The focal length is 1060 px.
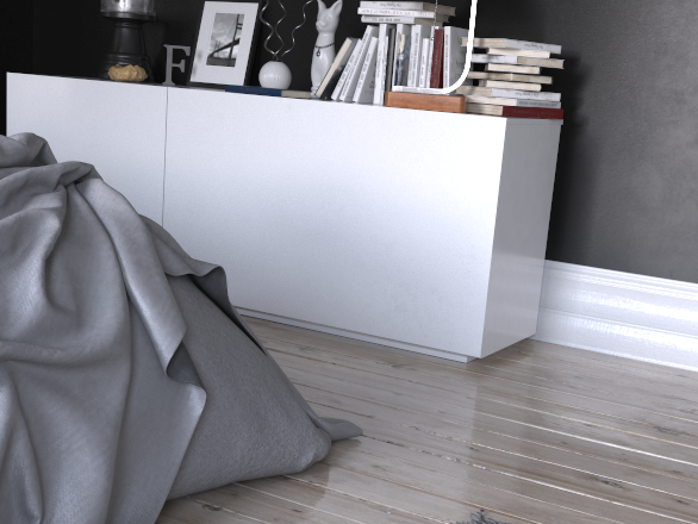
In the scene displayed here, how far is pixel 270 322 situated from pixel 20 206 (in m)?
2.02

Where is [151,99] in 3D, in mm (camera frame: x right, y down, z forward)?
(-806, -662, 4365)

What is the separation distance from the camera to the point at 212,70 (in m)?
4.88

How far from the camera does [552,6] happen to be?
4.15 metres

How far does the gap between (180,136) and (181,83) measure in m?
0.87

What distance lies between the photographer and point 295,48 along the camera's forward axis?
187 inches

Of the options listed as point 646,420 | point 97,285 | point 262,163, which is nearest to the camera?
point 97,285

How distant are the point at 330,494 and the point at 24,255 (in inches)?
36.0

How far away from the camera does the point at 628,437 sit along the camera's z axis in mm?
3122

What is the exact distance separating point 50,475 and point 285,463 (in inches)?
27.3

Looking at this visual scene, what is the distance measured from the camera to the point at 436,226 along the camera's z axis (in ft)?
12.4

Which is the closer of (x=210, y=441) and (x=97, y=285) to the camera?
(x=97, y=285)

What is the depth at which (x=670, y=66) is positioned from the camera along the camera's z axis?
13.0ft

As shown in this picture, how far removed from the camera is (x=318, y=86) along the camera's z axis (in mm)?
4346

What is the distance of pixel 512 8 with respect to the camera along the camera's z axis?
167 inches

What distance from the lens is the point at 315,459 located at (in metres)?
2.61

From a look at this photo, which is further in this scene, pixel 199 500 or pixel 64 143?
pixel 64 143

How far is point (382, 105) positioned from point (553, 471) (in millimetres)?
1799

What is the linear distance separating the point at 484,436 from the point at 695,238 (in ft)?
4.69

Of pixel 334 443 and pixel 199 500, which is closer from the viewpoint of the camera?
pixel 199 500

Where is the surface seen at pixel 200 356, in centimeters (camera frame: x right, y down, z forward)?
(-34, 22, 238)

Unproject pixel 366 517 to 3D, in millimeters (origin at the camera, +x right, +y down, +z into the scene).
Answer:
(40, 584, 2384)

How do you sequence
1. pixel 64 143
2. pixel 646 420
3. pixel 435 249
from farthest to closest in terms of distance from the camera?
pixel 64 143, pixel 435 249, pixel 646 420
